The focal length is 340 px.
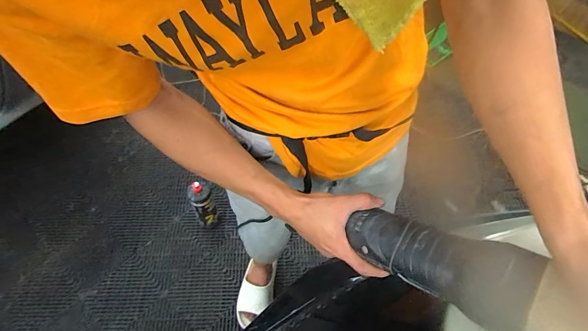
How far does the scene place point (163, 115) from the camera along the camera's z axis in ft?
1.331

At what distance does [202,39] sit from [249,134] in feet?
0.681

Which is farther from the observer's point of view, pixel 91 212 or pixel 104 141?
pixel 104 141

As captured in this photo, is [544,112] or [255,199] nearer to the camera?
[544,112]

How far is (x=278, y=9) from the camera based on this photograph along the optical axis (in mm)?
265

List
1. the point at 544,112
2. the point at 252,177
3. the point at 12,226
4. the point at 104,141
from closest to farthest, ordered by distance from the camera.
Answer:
the point at 544,112 < the point at 252,177 < the point at 12,226 < the point at 104,141

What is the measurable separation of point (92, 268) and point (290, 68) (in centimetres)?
120.6

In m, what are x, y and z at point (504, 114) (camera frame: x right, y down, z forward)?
(0.183, -0.045, 0.295)

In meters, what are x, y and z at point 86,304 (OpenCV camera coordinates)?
(-0.695, 0.464, 1.139)

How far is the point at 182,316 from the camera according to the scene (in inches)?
44.86

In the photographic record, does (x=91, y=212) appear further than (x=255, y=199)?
Yes

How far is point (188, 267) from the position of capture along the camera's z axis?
1.227 metres

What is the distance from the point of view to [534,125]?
284mm

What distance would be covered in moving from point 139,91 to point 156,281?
101.8 cm

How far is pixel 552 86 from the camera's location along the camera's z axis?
0.284 m

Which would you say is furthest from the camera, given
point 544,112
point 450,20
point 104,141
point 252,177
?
point 104,141

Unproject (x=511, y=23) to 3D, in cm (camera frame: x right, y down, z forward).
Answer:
(18.4, -12.0, 28.7)

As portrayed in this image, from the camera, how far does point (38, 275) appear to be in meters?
1.144

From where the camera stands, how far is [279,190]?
1.424 feet

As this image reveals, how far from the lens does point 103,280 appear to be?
1186mm

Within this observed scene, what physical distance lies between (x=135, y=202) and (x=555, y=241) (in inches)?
53.30

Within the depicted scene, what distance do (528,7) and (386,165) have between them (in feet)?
1.205

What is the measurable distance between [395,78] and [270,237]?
41.7cm
